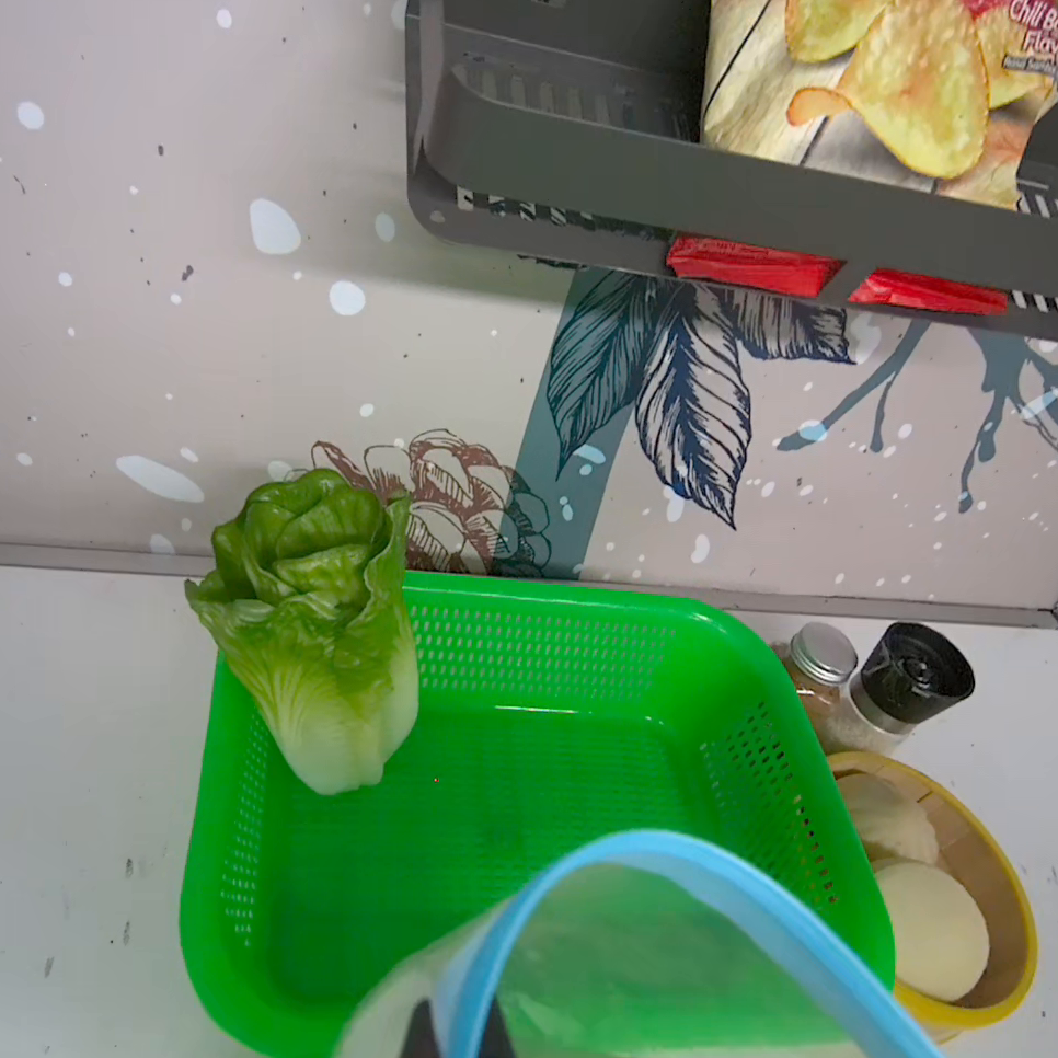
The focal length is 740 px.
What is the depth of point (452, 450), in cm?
59.7
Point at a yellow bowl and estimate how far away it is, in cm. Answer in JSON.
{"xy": [991, 1002], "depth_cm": 43.1}
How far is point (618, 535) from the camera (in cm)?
68.0
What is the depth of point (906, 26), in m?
0.290
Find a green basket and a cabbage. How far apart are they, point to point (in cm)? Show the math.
Green basket: pixel (612, 711), depth: about 57.0 cm
Cabbage: pixel (298, 601), depth: about 35.7 cm
Gap across the image: about 21.5 cm
Depth gap = 57.0 - 35.7 = 21.3 cm
Total distance = sqrt(gap across the image^2 + depth gap^2) = sqrt(21.5^2 + 21.3^2) = 30.3 cm
